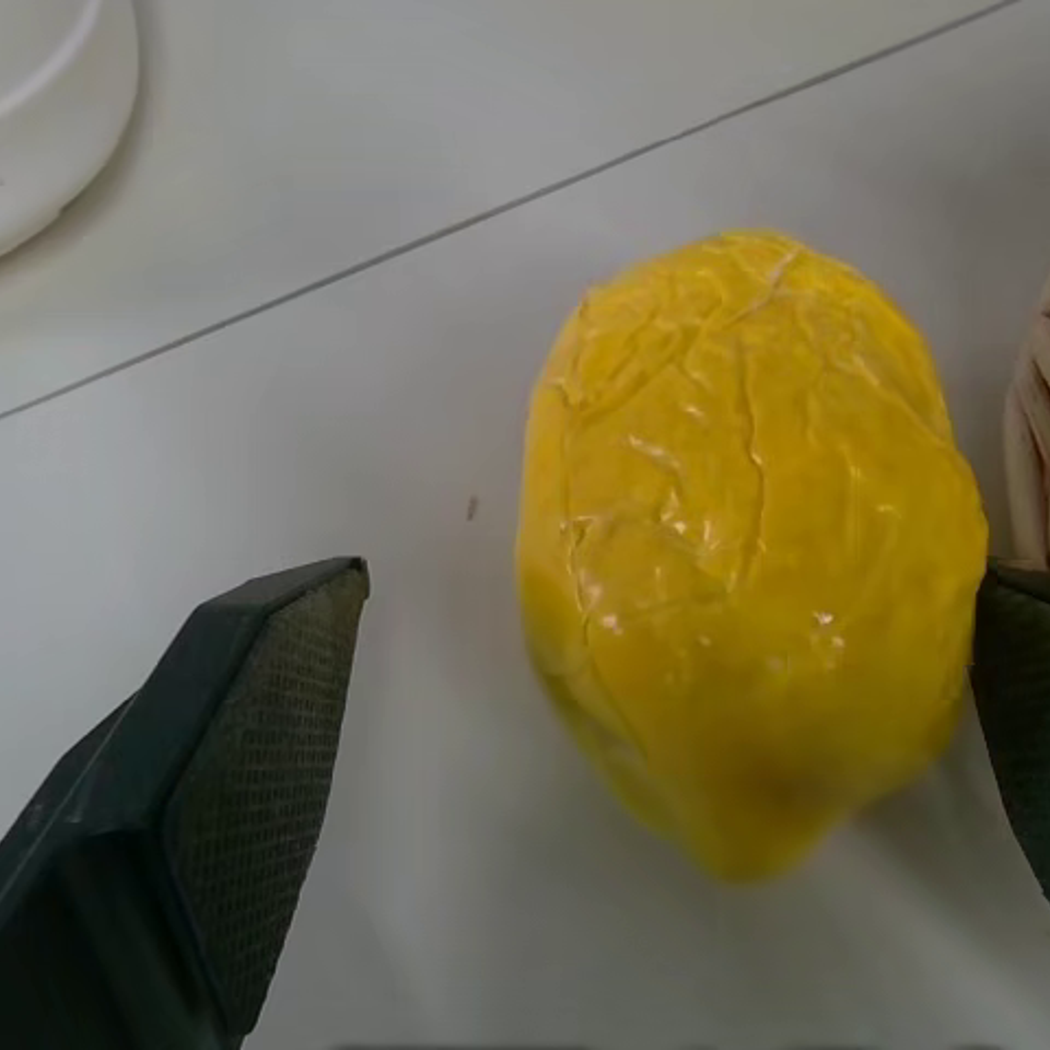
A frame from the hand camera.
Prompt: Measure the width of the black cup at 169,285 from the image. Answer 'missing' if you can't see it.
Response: missing

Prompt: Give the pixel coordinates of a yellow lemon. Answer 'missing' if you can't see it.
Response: 753,550

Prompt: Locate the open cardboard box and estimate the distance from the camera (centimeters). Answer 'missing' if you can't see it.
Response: missing

